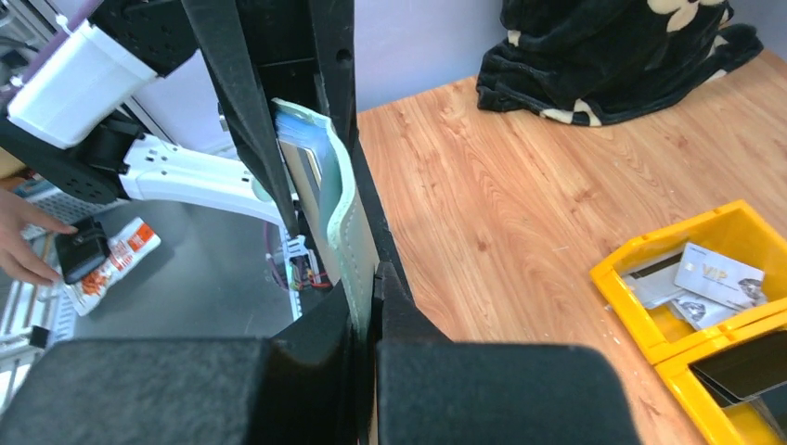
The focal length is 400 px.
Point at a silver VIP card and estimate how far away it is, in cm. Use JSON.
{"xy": [716, 277], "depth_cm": 45.0}
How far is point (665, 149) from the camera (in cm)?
59.7
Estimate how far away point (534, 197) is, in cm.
59.1
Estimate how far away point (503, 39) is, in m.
0.729
